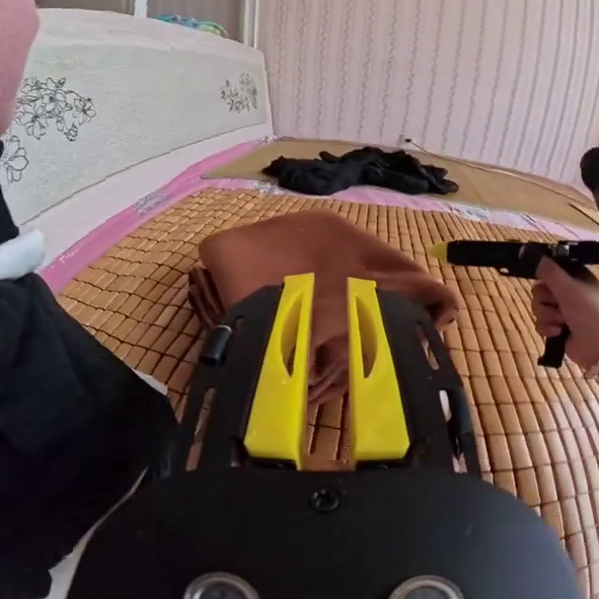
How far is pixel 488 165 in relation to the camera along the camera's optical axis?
1673 mm

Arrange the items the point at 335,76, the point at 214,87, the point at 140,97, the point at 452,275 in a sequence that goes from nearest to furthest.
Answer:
the point at 452,275
the point at 140,97
the point at 214,87
the point at 335,76

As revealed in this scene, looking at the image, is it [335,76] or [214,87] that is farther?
[335,76]

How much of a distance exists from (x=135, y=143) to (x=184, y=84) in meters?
0.414

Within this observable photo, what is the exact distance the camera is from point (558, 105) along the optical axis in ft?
4.109

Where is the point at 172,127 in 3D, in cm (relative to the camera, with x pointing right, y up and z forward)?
(-51.8, 65.7, 94.2)

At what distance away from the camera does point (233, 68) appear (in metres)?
1.273

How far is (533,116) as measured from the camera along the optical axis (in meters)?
1.392

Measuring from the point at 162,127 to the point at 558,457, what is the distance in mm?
1347

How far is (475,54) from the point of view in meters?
1.262

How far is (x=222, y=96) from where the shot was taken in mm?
1237

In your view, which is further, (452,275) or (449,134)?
(449,134)

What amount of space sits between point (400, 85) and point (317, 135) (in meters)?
0.733

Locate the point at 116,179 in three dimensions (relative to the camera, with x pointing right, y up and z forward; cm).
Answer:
(-58.2, 35.3, 74.4)

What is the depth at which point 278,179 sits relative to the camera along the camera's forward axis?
1.071 metres

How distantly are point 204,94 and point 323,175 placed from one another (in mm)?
742

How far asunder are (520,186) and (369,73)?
4.257 feet

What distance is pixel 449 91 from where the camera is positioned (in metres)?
1.507

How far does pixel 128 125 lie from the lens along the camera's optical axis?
0.729 meters

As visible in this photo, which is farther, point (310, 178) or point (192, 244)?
point (310, 178)

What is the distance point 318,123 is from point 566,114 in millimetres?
2024

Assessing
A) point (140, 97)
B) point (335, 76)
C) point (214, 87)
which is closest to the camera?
point (140, 97)

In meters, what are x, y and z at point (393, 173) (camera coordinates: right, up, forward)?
(0.368, 0.497, 1.019)
